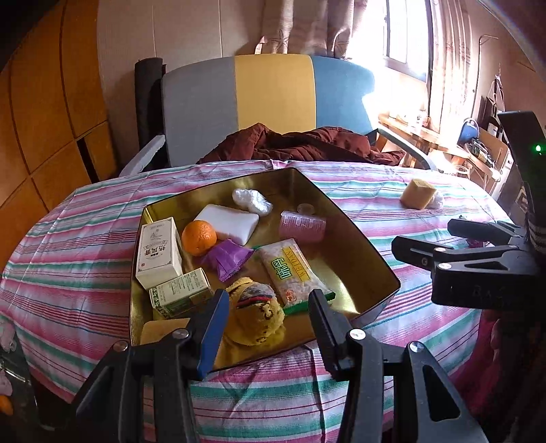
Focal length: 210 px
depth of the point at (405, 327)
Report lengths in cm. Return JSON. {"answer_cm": 19.6}
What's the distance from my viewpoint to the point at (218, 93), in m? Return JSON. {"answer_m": 0.789}
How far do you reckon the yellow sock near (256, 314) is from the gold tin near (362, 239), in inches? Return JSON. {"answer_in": 6.1}
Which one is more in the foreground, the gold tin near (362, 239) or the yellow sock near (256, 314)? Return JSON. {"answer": "yellow sock"}
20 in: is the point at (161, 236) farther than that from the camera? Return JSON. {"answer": false}
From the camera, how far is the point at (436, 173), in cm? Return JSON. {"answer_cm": 52.8}
